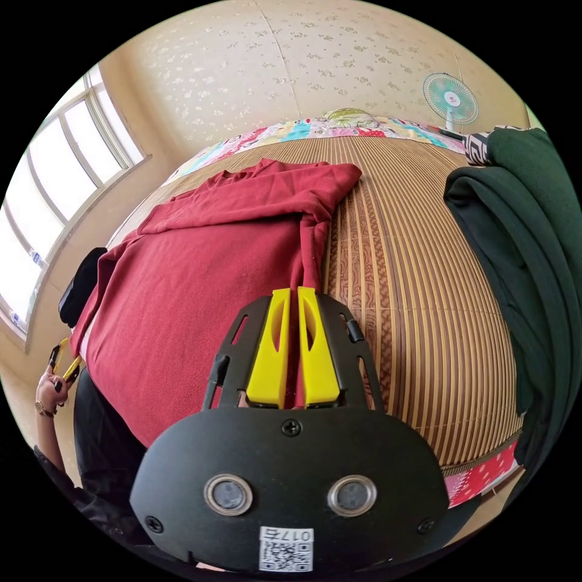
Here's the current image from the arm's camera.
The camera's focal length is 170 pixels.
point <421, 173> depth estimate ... 25.0 cm
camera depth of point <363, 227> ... 19.8 cm
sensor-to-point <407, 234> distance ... 17.7 cm
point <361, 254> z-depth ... 17.9 cm
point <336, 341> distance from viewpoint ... 8.2 cm
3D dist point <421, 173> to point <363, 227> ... 27.7 cm
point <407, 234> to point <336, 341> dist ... 18.7 cm
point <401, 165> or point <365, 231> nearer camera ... Point <365, 231>
